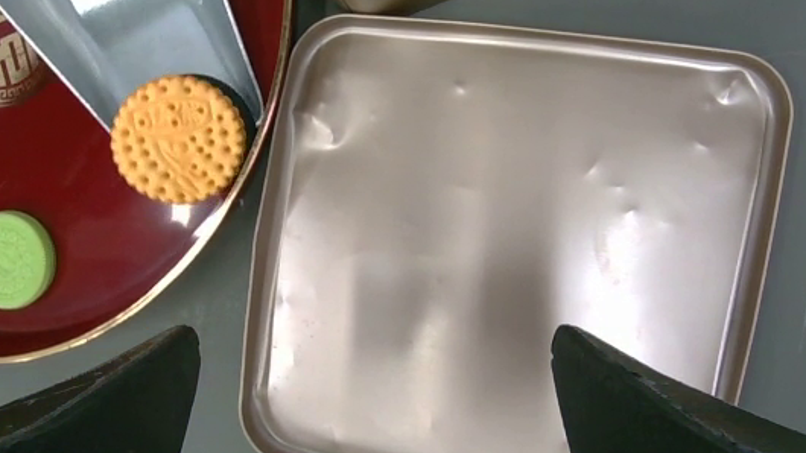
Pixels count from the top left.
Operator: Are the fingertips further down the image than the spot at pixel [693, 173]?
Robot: yes
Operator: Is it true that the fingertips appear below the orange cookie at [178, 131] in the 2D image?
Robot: yes
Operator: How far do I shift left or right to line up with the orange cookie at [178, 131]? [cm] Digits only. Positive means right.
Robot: -7.6
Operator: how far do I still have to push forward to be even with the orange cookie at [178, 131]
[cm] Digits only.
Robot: 10.2
